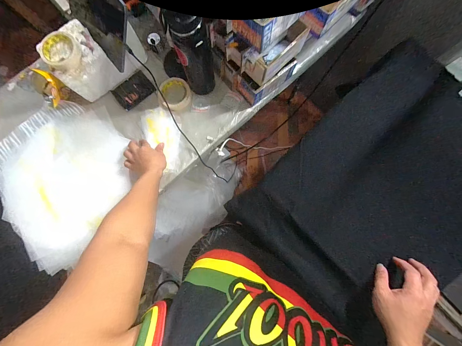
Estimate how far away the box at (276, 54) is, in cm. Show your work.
Opposite edges: (248, 75), (305, 24)
True span ≈ 19.1 cm
Apparent span = √((305 - 248)² + (75 - 24)²) = 76 px
Focal length ≈ 200 px
Depth = focal length × true span / apparent span = 200 × 19.1 / 76 = 50.3 cm
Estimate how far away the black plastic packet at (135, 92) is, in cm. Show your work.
Opposite edges: (117, 102), (149, 79)
True span ≈ 12.1 cm
Apparent span = √((149 - 117)² + (102 - 79)²) = 39 px
Depth = focal length × true span / apparent span = 200 × 12.1 / 39 = 62.1 cm
